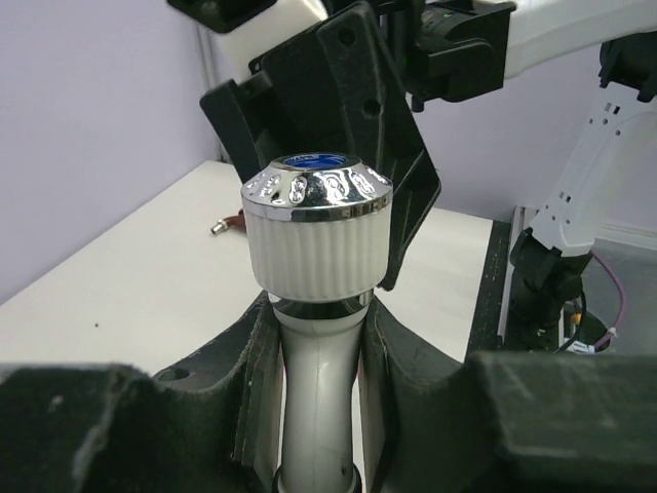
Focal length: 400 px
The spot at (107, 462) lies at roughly 32 millimetres from the camera.
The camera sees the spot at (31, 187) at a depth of 636 millimetres.
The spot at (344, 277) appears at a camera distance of 92 millimetres.
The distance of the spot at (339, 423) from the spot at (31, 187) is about 728 millimetres.
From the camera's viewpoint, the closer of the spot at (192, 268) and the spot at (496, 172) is the spot at (192, 268).
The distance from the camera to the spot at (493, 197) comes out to 841 millimetres.
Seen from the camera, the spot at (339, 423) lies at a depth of 106 millimetres.
